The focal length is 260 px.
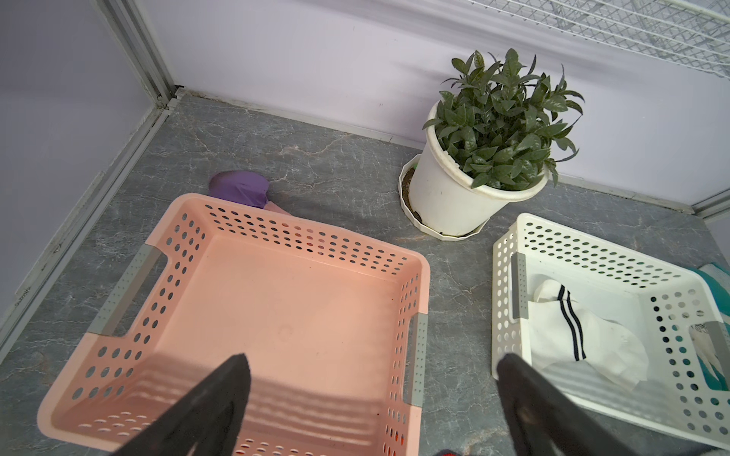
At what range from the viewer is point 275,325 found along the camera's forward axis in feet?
1.044

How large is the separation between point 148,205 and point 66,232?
118 mm

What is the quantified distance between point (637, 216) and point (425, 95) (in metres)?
0.507

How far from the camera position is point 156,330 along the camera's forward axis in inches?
11.10

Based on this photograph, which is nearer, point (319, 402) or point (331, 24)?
point (319, 402)

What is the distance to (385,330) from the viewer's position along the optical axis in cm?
33.9

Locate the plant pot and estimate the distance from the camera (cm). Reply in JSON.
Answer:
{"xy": [446, 198], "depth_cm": 34.4}

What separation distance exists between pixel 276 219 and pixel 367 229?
0.489 ft

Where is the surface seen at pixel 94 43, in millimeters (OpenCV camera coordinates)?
(-387, -239, 361)

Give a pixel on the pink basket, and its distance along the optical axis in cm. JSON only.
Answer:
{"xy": [276, 316], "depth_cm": 32.3}

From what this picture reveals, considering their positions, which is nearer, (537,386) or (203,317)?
(537,386)

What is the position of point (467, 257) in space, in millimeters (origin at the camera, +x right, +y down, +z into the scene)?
(161, 50, 415)

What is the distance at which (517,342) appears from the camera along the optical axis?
0.290 meters

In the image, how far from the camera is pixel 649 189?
563mm

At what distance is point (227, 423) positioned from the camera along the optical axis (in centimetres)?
8.3

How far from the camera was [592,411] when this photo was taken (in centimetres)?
34.4

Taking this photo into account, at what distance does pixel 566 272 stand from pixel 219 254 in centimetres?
54.6

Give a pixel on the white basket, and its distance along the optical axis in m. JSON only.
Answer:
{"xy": [592, 253], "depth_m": 0.404}

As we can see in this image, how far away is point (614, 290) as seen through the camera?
1.425 ft

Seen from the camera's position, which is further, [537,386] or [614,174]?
[614,174]
